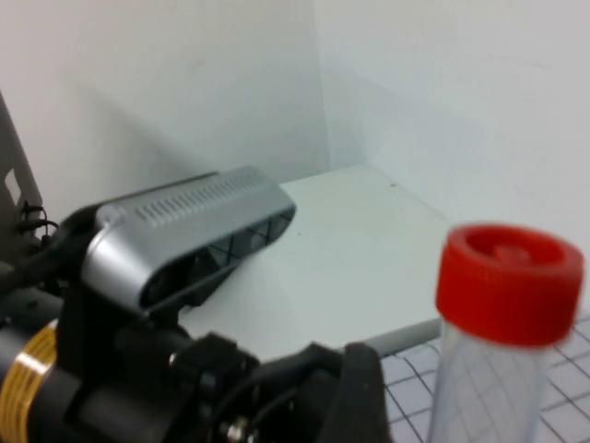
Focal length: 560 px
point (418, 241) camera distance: 88.2 centimetres
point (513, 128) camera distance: 69.9 centimetres
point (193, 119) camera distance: 128.4 centimetres
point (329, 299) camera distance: 78.2 centimetres
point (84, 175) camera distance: 131.2 centimetres
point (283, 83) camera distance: 128.8 centimetres
